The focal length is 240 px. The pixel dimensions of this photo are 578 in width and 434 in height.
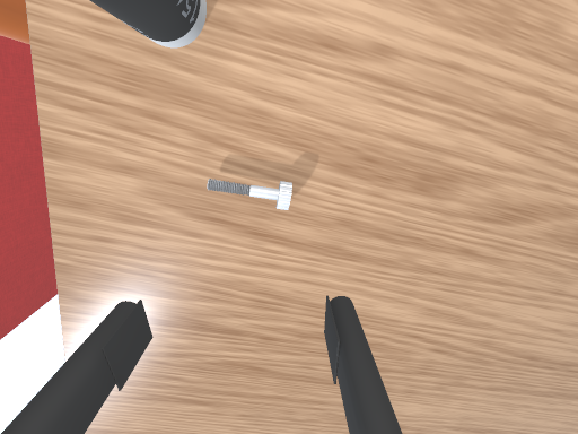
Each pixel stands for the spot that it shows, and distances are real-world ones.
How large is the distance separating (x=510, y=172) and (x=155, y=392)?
472 millimetres

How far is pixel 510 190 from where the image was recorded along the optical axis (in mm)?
229

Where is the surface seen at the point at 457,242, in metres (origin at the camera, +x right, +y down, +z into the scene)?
(0.175, 0.026, 0.248)

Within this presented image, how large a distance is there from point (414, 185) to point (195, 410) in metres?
0.396

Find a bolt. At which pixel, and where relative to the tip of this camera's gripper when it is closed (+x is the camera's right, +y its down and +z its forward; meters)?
[256, 191], offset (-0.006, -0.061, 0.102)

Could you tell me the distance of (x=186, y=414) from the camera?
0.328m

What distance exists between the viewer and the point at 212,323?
10.64 inches

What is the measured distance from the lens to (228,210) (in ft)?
0.724

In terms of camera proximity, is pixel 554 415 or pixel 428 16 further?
pixel 554 415

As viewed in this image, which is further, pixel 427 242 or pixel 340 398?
pixel 340 398

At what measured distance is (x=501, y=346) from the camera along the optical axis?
311mm

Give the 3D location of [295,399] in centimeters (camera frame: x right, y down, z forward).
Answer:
(0.9, 25.1, 32.9)

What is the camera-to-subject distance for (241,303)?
262 millimetres

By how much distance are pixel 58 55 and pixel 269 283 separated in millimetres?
249

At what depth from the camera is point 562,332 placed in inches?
12.13

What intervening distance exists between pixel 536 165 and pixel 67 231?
1.436ft

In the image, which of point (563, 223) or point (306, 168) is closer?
point (306, 168)

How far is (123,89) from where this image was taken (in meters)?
0.180
